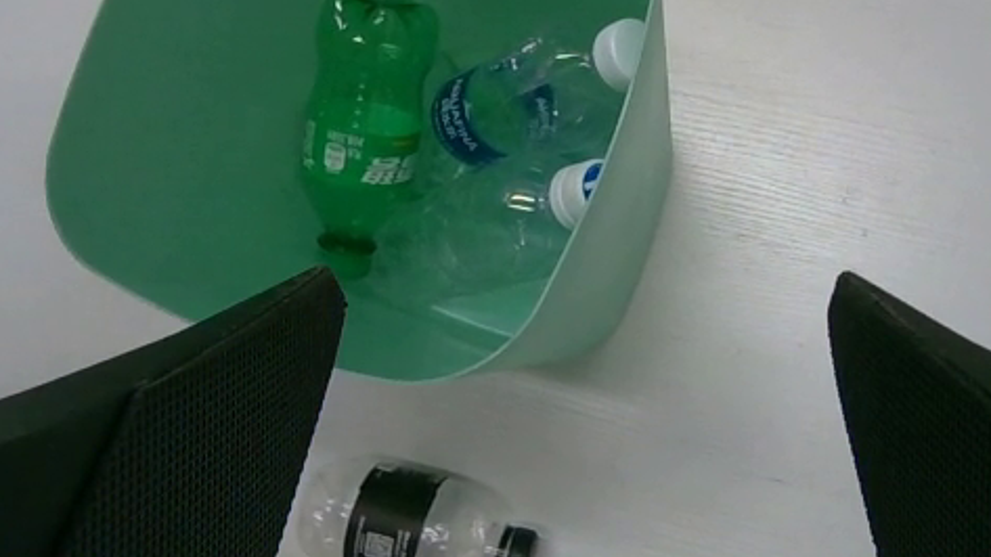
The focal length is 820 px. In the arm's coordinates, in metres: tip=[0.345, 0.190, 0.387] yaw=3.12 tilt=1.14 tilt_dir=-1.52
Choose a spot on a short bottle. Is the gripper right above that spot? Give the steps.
Short bottle: pixel (417, 528)
Spot straight below the gripper: (697, 368)
Offset right in the image ≈ -0.152 m
Offset up in the image ≈ -0.091 m
Image right, in the arm's axes = (cos(yaw), sin(yaw)) = (cos(3.12), sin(3.12)) = (-1.000, 0.022)
Image up, in the arm's axes = (-sin(yaw), cos(yaw)) = (-0.022, -1.000)
Move = offset right × image right + offset up × image up = -0.152 × (-1.000, 0.022) + (-0.091) × (-0.022, -1.000) = (0.154, 0.088) m
Target = tip + move = (0.345, 0.190) + (0.154, 0.088) = (0.499, 0.278) m
Length of the move = √(0.154² + 0.088²) = 0.177 m
Lined up (within 0.02 m)? 0.177 ≥ 0.02, so no
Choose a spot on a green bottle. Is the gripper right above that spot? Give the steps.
Green bottle: pixel (376, 42)
Spot straight below the gripper: (697, 368)
Offset right in the image ≈ -0.151 m
Offset up in the image ≈ 0.154 m
Image right, in the arm's axes = (cos(yaw), sin(yaw)) = (cos(3.12), sin(3.12)) = (-1.000, 0.022)
Image up, in the arm's axes = (-sin(yaw), cos(yaw)) = (-0.022, -1.000)
Move = offset right × image right + offset up × image up = -0.151 × (-1.000, 0.022) + 0.154 × (-0.022, -1.000) = (0.148, -0.157) m
Target = tip + move = (0.345, 0.190) + (0.148, -0.157) = (0.493, 0.033) m
Length of the move = √(0.148² + (-0.157)²) = 0.216 m
Lined up (within 0.02 m)? 0.216 ≥ 0.02, so no
